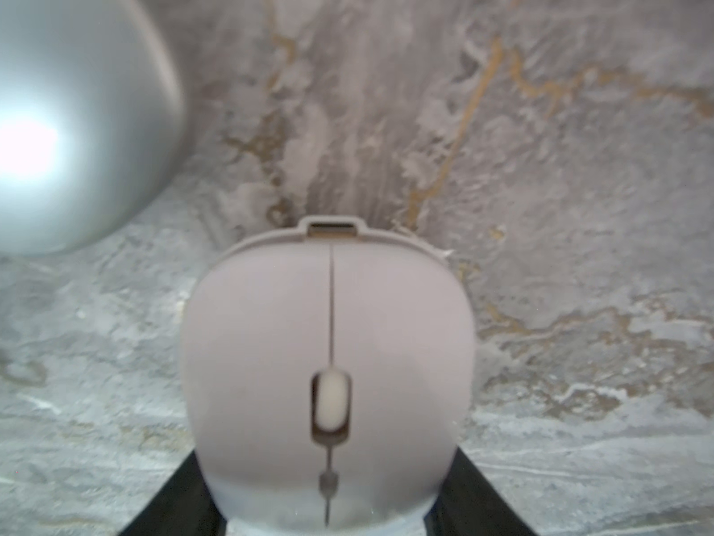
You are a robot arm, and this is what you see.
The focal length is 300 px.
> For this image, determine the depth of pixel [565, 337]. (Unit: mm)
93
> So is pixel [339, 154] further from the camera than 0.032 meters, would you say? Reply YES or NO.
YES
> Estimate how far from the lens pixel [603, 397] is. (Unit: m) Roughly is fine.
0.11
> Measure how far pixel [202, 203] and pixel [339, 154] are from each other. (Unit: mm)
31
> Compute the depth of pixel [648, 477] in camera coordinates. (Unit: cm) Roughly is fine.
14
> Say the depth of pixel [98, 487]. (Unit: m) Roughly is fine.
0.11
